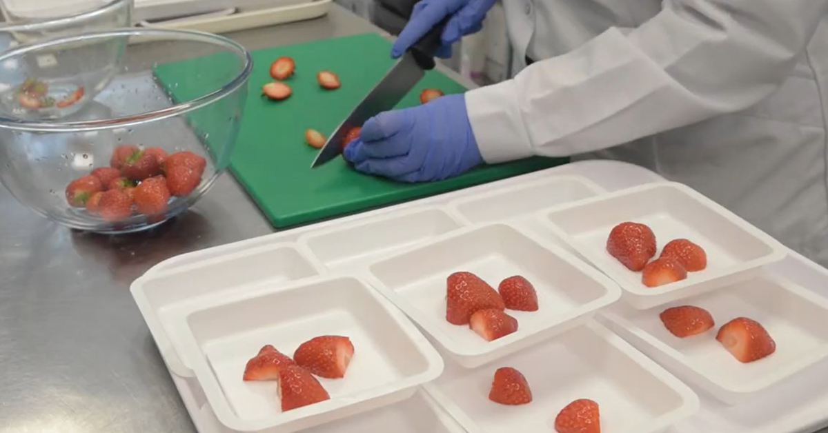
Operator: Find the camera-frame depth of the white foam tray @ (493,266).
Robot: 99.5 centimeters, roughly.
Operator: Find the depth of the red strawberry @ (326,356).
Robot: 87.8 centimeters, roughly.
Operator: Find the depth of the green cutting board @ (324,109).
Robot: 126.1 centimeters, roughly.
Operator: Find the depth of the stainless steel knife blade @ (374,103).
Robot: 120.0 centimeters, roughly.
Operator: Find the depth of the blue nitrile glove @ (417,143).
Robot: 112.4 centimeters, roughly.
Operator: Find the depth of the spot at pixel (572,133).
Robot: 114.2 centimeters, roughly.
